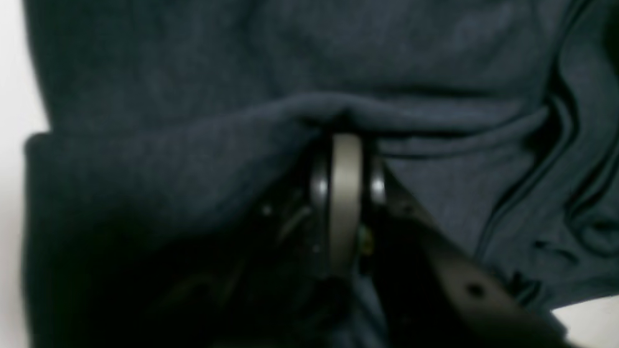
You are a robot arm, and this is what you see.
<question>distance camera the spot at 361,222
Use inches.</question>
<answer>About 3.7 inches.</answer>
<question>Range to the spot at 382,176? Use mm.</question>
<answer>About 93 millimetres.</answer>
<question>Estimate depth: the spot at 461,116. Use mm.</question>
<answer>About 114 millimetres.</answer>
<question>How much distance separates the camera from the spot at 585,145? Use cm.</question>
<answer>About 12.1 centimetres.</answer>
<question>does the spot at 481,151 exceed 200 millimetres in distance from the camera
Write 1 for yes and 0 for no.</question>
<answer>0</answer>
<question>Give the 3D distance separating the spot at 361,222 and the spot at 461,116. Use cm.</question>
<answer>About 5.5 centimetres.</answer>
